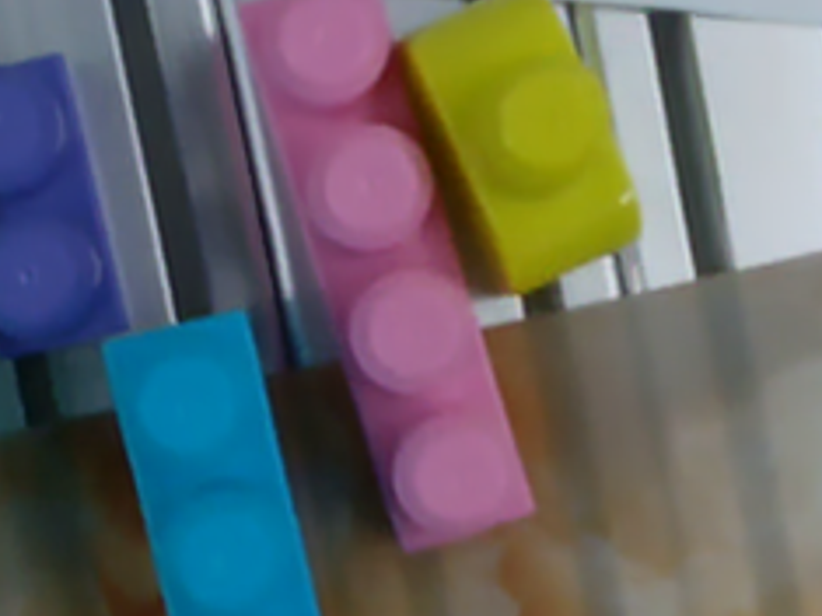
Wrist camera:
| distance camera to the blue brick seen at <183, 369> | 31.4 cm |
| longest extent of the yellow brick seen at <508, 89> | 5.9 cm |
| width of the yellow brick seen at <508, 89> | 3.7 cm |
